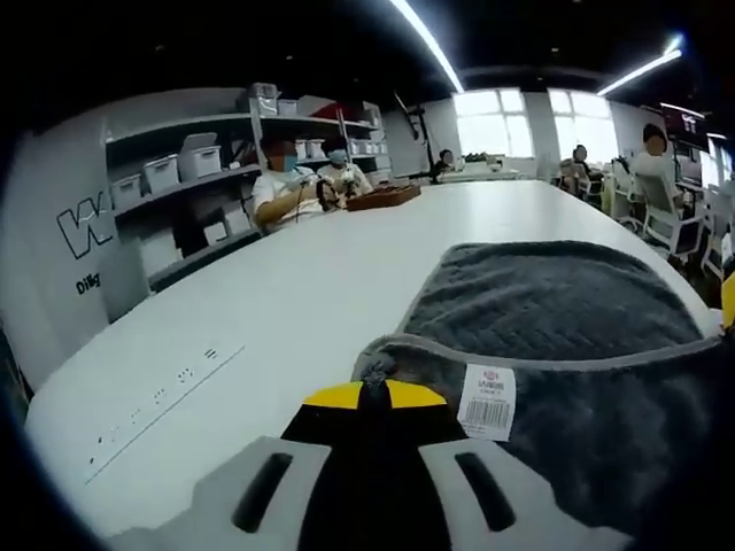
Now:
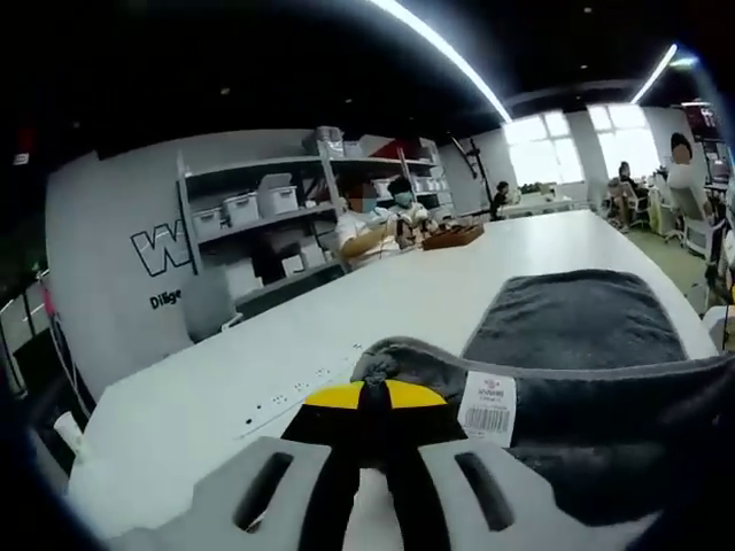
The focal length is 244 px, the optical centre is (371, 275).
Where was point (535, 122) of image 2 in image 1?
[489, 96]
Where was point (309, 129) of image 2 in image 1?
[244, 87]
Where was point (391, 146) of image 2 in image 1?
[330, 107]
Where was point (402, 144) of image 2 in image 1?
[342, 105]
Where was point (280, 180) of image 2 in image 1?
[204, 140]
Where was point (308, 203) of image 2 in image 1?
[232, 165]
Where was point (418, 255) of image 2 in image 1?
[341, 216]
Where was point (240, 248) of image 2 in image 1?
[161, 218]
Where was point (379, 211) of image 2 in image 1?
[302, 171]
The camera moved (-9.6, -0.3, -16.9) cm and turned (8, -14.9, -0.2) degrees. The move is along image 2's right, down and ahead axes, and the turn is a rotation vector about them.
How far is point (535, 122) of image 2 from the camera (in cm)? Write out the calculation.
In image 1: (489, 96)
Lens distortion: too large to triangulate
Estimated depth ~ 375.9 cm
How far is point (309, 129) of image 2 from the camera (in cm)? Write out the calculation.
In image 1: (244, 87)
Lens distortion: too large to triangulate
Estimated depth ~ 297.9 cm
